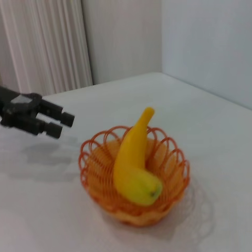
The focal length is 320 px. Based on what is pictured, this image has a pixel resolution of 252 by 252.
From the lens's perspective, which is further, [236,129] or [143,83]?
[143,83]

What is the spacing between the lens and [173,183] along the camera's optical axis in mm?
357

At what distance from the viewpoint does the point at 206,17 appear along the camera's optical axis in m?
0.619

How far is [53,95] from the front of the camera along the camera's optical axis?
737 mm

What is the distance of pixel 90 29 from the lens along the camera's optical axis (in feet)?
4.300

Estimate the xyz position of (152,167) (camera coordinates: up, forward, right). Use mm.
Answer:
(-54, 413, 34)

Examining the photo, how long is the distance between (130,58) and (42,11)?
0.512 metres

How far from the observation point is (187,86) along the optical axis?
717 millimetres

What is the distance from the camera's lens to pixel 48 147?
507 mm

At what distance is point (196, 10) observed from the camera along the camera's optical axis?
643 millimetres

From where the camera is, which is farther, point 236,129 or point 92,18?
point 92,18

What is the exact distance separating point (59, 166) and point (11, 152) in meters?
0.103

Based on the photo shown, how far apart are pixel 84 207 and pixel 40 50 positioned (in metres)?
1.122

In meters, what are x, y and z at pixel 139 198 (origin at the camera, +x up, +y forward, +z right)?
(-0.068, 0.296, 0.013)

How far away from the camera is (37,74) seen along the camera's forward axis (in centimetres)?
140.9

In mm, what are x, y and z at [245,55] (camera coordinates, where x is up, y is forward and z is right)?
(120, 549, 204)

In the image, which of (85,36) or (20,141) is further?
(85,36)

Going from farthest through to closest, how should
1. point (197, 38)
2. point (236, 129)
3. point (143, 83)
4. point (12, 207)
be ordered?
point (143, 83) > point (197, 38) > point (236, 129) > point (12, 207)

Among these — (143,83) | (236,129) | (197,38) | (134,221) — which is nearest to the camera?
(134,221)

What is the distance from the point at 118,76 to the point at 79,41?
35.9cm

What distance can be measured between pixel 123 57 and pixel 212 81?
1.568 ft

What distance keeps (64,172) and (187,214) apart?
181mm

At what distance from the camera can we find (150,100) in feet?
2.159
